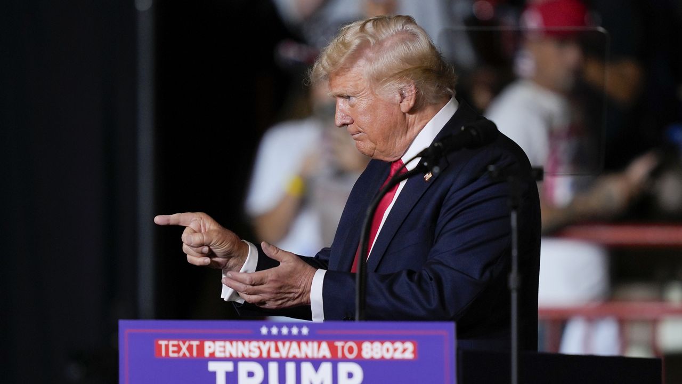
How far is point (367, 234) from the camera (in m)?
15.71
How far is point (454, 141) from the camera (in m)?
15.68
